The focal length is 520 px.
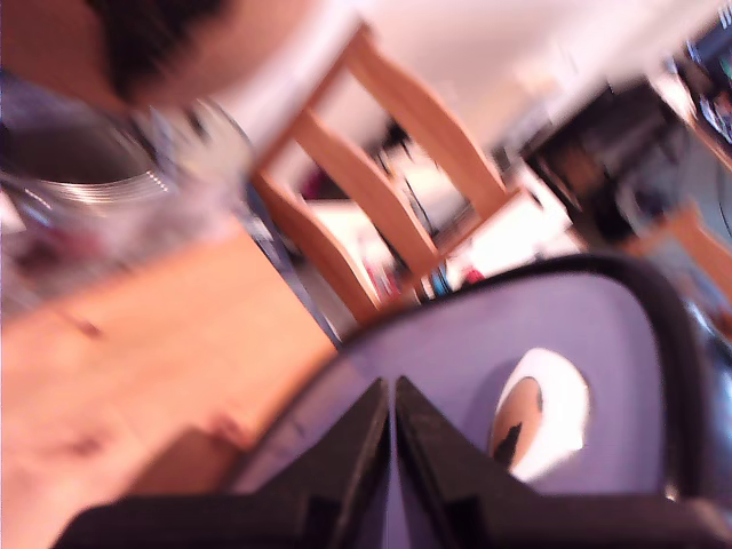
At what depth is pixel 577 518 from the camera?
0.175 ft

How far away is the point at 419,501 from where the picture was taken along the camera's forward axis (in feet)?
0.31

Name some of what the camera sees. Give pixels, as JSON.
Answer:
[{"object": "lid", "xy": [493, 333]}, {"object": "wooden chair", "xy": [388, 196]}, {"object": "bare table", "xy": [148, 343]}]

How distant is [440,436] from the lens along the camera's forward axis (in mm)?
97

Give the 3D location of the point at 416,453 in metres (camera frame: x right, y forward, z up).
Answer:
(0.008, 0.093, -0.033)

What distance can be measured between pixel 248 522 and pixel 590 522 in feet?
0.12

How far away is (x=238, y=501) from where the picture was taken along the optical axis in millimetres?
58

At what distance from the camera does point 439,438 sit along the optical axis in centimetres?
9.6

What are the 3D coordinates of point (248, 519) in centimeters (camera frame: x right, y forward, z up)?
(-1.3, 5.5, -2.6)

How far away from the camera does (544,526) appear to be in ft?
0.17

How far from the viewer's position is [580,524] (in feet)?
0.17

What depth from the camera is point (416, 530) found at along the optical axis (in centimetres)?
9.9
